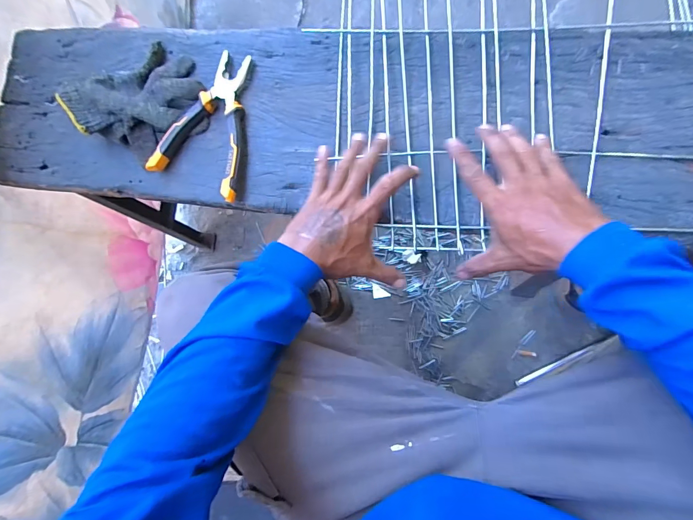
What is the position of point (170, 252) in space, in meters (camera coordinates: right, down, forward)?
(-0.456, -0.020, 0.957)

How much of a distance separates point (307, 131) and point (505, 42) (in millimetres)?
261

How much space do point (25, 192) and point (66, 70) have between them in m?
0.220

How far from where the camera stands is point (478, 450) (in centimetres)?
36.8

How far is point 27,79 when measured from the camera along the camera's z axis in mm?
569

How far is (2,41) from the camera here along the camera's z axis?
0.585 metres

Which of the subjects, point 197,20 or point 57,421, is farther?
point 197,20

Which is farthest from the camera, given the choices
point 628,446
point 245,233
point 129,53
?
point 245,233

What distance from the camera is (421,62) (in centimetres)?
46.1

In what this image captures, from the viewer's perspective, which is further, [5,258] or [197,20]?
[197,20]

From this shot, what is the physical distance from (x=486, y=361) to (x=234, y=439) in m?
0.627

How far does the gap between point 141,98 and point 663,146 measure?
0.635 metres

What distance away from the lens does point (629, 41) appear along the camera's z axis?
0.415 meters

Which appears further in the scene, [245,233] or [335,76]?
[245,233]

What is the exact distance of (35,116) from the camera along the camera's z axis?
22.05 inches

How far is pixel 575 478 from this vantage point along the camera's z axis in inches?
12.96

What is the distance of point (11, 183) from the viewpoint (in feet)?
1.862

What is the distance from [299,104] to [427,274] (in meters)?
0.478

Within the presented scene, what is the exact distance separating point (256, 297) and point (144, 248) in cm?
62.2

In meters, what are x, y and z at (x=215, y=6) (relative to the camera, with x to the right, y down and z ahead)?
(-0.347, -0.671, 0.976)

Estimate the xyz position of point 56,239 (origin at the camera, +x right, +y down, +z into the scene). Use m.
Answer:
(-0.518, -0.036, 0.658)

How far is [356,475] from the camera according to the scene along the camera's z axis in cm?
37.3

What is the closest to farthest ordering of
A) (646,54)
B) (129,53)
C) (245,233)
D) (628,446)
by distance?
(628,446) < (646,54) < (129,53) < (245,233)
